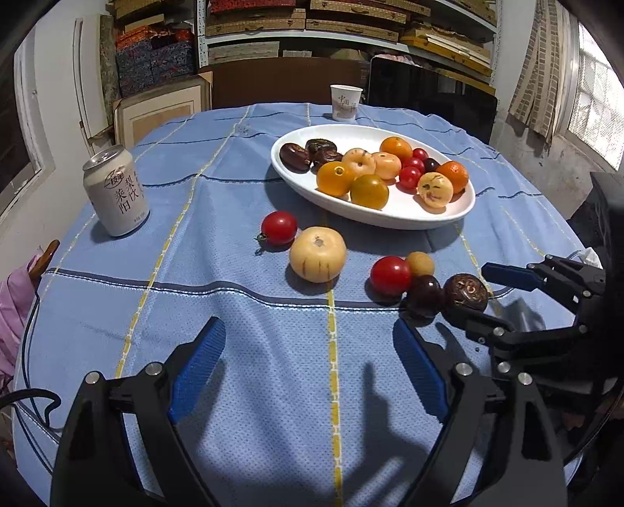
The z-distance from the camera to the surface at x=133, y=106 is 0.888 m.
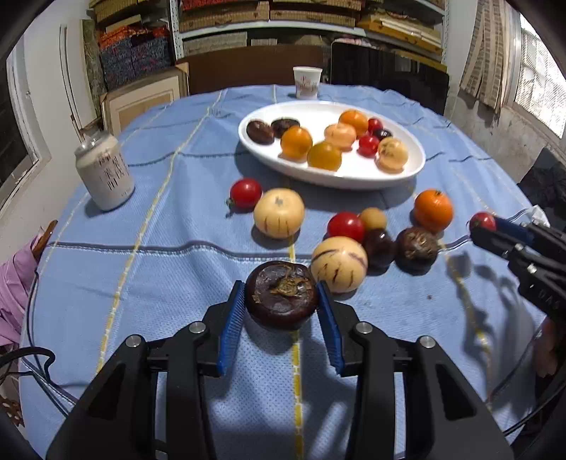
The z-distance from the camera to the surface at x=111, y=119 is 0.949 m.
